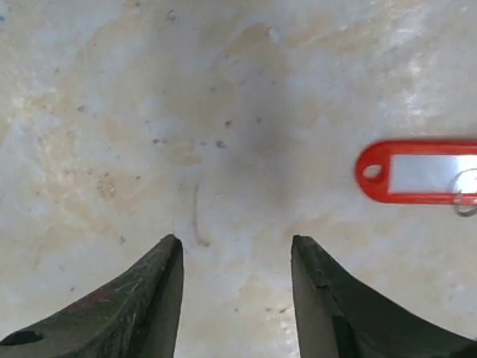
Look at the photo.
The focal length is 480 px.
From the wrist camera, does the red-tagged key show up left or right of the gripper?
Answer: right
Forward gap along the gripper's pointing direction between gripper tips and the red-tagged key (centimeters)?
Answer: 2.4cm
